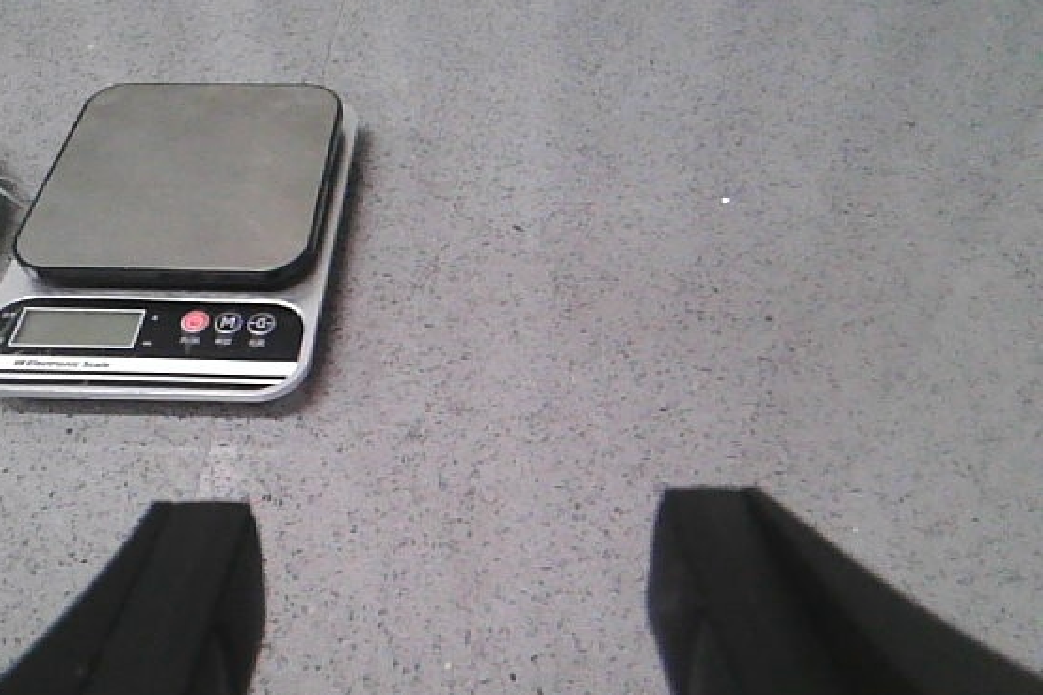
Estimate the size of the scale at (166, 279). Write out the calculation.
Real span ≈ 14.3 cm
Opposite edges: (16, 238), (334, 245)
Span in the image = √((334 - 16)² + (245 - 238)²) = 318 px
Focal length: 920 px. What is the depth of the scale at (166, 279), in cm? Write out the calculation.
Depth = focal length · real span / span in the image = 920 · 14.3 / 318 = 41.4 cm
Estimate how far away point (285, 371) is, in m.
0.383
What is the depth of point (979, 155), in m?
0.493
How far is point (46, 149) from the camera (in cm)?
52.7
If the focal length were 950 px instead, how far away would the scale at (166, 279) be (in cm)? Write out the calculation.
Depth = focal length · real span / span in the image = 950 · 14.3 / 318 = 42.7 cm
